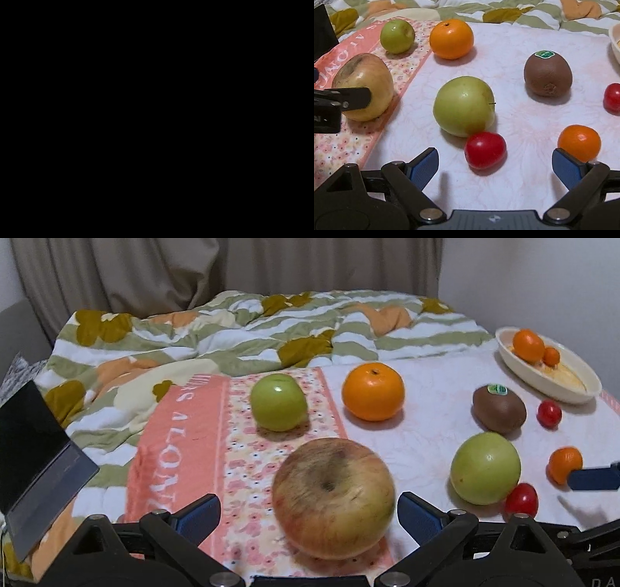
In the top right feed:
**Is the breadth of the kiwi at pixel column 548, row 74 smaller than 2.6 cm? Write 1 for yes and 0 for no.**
0

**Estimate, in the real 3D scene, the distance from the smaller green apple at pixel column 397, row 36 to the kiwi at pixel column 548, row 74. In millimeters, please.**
210 mm

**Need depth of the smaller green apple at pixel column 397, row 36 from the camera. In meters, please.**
0.276 m

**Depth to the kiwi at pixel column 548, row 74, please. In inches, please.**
8.4 in

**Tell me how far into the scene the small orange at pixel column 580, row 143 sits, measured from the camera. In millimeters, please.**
162 mm

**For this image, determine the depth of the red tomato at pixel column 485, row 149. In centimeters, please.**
16.7 cm

